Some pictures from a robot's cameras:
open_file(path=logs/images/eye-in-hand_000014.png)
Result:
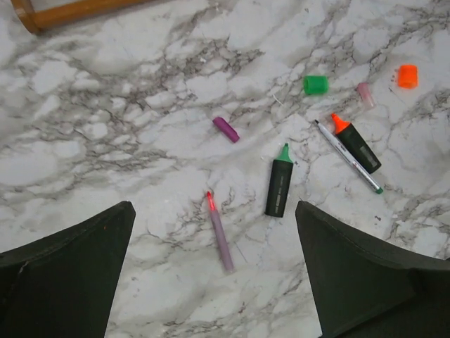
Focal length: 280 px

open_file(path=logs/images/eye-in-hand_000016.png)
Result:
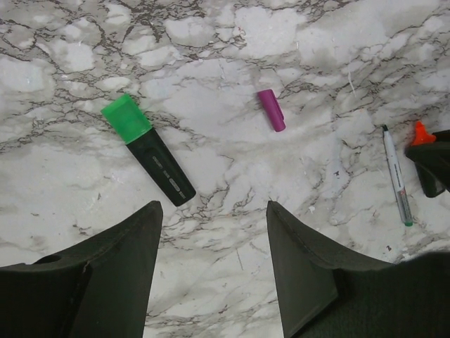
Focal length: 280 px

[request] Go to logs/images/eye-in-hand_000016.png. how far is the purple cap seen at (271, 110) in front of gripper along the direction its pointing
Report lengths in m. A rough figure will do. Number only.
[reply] 0.12
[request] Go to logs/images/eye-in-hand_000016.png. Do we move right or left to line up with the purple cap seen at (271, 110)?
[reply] right
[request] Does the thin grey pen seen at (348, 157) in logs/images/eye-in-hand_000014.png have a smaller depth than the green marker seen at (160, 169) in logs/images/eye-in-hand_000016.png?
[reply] Nope
